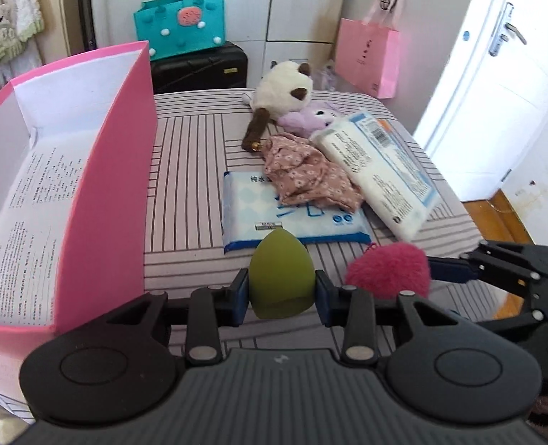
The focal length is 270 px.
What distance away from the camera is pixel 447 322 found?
72 mm

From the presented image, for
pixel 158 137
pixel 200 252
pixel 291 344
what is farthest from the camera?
pixel 158 137

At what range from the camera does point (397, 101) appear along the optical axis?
0.804m

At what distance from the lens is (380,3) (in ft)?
2.139

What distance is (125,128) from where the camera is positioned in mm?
160

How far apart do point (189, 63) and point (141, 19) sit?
234 millimetres

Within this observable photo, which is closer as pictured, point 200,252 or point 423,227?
point 200,252

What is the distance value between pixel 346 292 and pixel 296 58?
4.094ft

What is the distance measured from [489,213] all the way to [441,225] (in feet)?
4.896

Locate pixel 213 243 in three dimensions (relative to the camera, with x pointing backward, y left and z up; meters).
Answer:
(-0.213, 0.049, -0.017)

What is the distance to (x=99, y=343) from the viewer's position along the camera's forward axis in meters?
0.055

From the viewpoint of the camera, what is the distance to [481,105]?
0.690 meters

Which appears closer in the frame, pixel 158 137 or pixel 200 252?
pixel 200 252

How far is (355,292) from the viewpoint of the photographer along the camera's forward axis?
0.350 ft

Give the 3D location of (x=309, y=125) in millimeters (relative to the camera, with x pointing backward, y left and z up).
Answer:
(-268, -38, 102)

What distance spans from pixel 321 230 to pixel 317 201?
0.025 metres

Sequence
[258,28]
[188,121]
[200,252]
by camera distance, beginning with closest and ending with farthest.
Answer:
1. [200,252]
2. [188,121]
3. [258,28]

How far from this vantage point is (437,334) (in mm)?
61

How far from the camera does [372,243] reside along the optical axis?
231 millimetres

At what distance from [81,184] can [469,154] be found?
127.4 centimetres

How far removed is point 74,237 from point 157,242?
0.122m

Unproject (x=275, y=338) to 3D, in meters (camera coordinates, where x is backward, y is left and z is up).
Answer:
(-0.174, 0.000, -0.081)

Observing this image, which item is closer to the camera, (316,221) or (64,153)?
(316,221)
